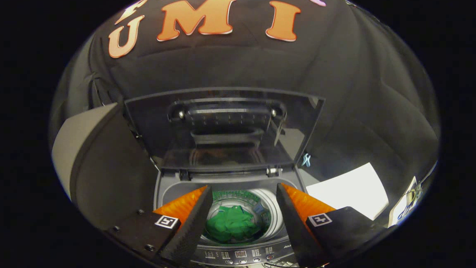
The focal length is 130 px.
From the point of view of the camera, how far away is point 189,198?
117 mm

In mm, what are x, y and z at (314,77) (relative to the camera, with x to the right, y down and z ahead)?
(434, -375, 601)

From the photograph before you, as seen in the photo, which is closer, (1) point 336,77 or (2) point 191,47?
(2) point 191,47

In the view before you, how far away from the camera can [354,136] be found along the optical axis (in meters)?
0.69

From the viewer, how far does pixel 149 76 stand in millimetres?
543

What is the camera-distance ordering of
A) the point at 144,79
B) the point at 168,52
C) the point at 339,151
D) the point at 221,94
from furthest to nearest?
the point at 339,151
the point at 144,79
the point at 168,52
the point at 221,94

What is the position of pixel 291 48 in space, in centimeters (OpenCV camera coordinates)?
(26.5, -49.5, 49.5)

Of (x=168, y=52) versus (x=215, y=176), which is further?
(x=168, y=52)

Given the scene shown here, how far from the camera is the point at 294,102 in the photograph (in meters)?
0.22

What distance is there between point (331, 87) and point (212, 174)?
0.87 metres

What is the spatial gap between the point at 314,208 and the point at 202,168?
0.918 ft

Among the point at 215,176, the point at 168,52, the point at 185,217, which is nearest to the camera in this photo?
the point at 185,217

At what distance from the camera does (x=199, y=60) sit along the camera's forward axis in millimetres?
523

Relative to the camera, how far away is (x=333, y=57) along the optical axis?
1.621 feet

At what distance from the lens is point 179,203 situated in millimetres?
101

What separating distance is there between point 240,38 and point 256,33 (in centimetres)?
8.0

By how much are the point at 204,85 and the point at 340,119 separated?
38.03 inches

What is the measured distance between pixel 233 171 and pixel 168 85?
2.000ft

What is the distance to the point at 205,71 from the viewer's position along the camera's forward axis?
0.57m

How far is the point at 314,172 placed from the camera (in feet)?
3.48

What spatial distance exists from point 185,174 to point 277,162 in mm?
244

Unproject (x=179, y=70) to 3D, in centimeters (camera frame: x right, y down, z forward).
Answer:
(-29.9, -36.0, 54.8)

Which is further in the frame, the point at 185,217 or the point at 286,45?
the point at 286,45
